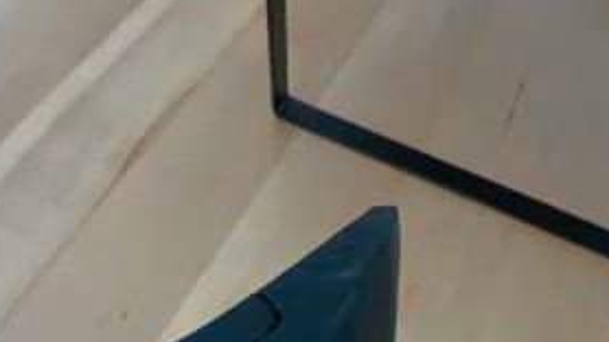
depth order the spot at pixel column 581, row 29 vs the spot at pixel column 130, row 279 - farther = The spot at pixel column 581, row 29.
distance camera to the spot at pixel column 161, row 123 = 0.297 m.
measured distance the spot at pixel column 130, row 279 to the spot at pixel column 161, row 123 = 0.066 m.
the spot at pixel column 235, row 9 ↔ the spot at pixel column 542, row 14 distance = 0.147 m.
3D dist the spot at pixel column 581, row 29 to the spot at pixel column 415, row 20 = 0.083 m.
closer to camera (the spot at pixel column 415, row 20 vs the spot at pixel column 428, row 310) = The spot at pixel column 428, row 310.
